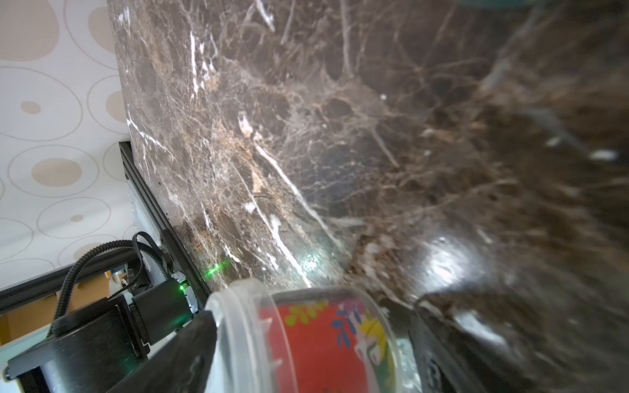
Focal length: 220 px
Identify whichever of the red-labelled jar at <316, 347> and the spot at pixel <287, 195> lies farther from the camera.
the spot at pixel <287, 195>
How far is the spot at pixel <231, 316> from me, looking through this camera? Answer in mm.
~82 mm
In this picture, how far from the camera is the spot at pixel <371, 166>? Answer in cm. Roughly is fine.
~9 cm
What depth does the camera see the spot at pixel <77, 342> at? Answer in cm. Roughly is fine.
~21 cm
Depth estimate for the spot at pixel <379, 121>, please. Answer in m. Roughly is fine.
~0.09 m
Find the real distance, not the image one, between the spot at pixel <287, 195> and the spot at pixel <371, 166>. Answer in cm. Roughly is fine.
~6 cm
